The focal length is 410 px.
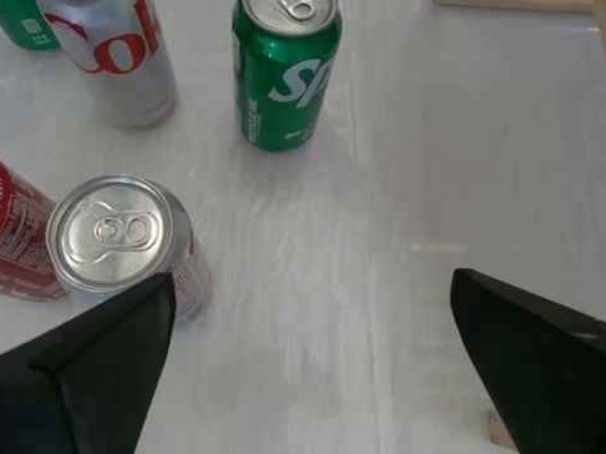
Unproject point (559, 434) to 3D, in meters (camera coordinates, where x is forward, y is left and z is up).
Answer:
(0.075, -0.045, -0.037)

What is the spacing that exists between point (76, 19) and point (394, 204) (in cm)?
24.6

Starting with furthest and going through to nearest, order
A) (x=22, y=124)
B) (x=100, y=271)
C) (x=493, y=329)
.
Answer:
(x=22, y=124) > (x=100, y=271) > (x=493, y=329)

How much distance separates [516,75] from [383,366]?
293 mm

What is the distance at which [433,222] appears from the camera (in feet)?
1.064

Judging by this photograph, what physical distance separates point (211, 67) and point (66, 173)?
5.95 inches

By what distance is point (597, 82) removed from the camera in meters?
0.392

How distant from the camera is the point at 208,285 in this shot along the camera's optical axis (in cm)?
28.4

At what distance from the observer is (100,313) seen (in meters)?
0.077

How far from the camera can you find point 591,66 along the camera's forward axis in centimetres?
39.9

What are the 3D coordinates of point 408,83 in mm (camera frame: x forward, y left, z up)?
(369, -93, 128)

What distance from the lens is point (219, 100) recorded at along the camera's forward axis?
34.2 cm

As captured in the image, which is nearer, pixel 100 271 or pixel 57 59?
pixel 100 271

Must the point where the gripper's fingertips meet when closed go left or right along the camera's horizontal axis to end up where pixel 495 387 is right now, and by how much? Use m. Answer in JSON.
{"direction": "right", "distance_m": 0.039}

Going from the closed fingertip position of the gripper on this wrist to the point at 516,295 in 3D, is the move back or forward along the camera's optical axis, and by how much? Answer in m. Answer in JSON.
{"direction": "back", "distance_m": 0.020}

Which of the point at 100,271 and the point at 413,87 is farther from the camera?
the point at 413,87

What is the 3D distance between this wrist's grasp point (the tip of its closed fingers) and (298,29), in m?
0.166

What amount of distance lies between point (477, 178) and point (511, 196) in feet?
0.099

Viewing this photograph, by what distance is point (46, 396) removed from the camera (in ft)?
0.180

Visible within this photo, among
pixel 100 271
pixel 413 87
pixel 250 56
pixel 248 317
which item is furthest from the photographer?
pixel 413 87

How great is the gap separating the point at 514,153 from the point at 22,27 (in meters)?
0.416

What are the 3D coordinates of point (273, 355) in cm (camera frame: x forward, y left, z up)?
(27.7, 2.1, -8.7)

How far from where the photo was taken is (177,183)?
313mm

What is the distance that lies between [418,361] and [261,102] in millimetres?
205

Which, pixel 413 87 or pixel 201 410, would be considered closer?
pixel 201 410

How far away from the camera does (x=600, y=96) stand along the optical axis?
38.6 centimetres

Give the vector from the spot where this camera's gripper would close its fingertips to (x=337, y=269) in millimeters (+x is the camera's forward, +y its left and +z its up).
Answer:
(193, -22, -13)
